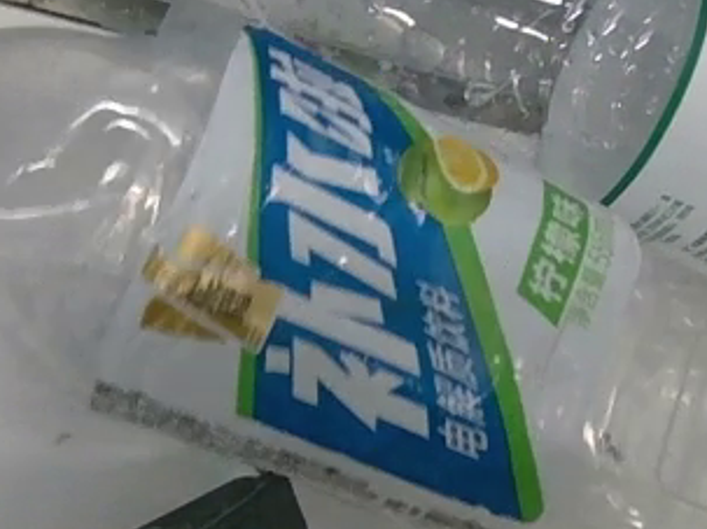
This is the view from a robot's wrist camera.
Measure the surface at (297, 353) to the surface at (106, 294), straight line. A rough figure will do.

Looks like 3 centimeters.

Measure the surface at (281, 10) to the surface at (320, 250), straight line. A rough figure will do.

Looks like 7 centimeters.

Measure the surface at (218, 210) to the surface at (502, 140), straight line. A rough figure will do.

Looks like 7 centimeters.

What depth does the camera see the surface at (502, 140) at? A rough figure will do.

Approximately 21 centimeters.

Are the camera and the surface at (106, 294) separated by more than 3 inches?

yes

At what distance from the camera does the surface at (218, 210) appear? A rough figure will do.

Close to 15 centimeters.

